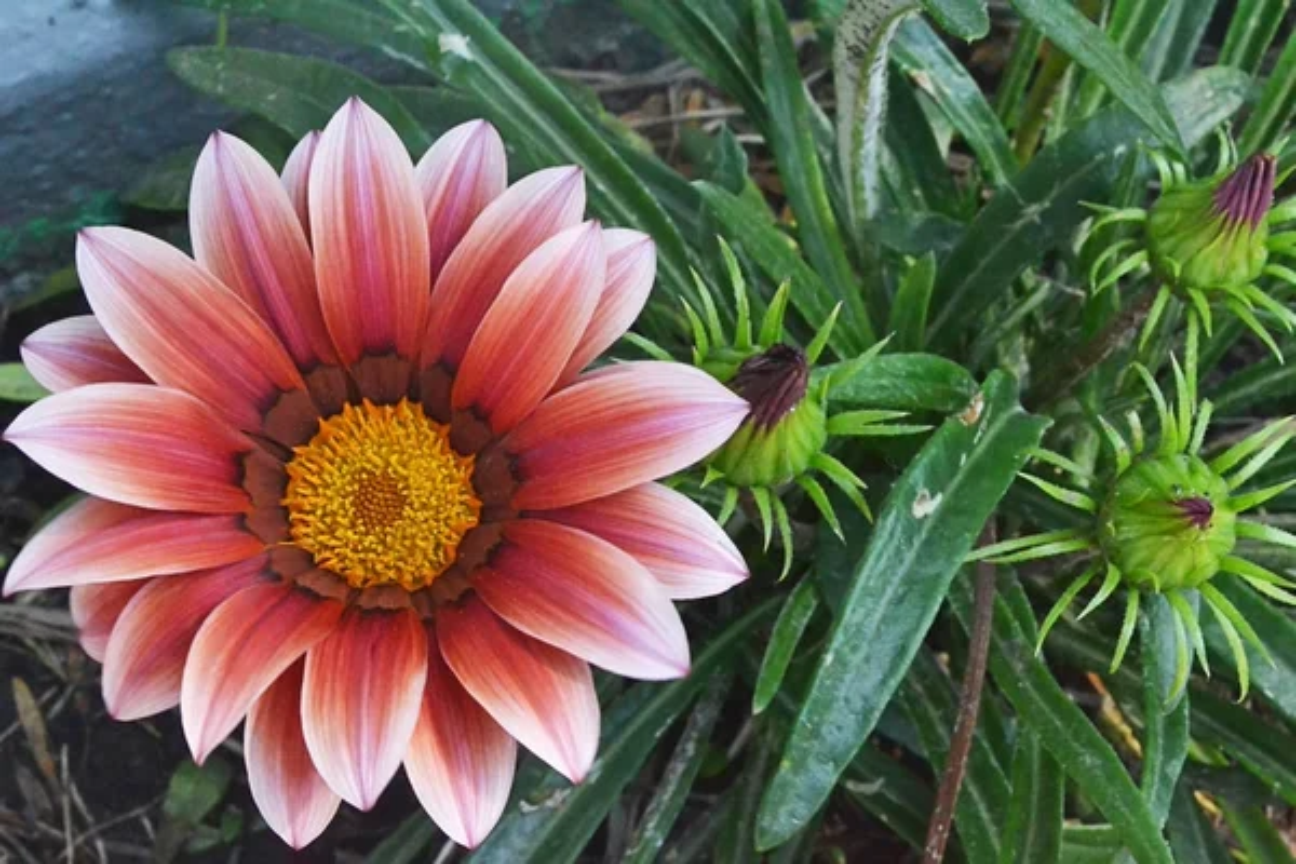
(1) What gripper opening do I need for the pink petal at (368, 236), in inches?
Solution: 0.5 inches
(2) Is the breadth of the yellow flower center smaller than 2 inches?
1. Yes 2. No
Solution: 1
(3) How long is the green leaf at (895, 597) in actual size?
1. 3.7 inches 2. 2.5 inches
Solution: 2
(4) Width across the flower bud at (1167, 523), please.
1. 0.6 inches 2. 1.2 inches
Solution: 1
